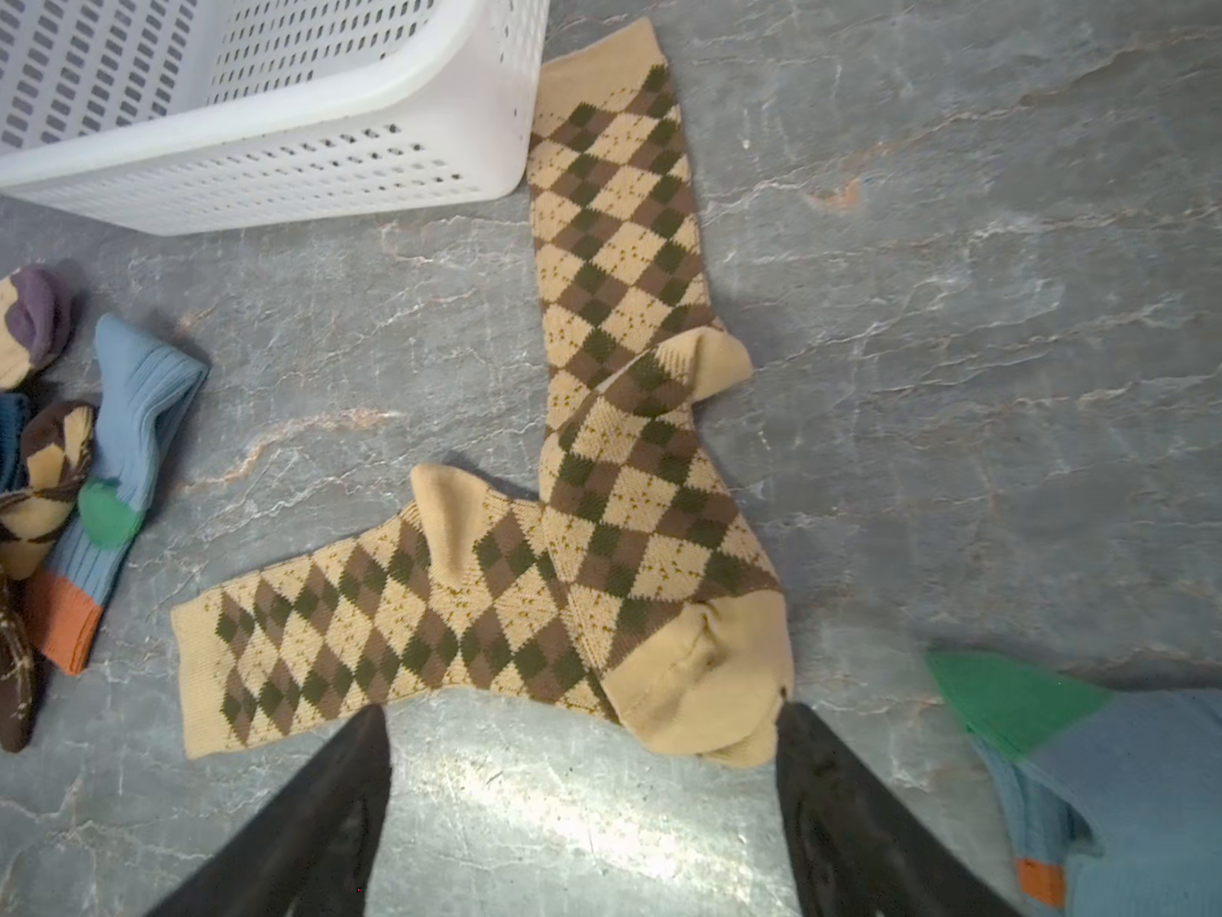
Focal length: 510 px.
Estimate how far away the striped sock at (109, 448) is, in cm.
29.0
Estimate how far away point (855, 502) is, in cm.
18.5
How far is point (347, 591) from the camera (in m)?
0.249
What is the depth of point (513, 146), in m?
0.235
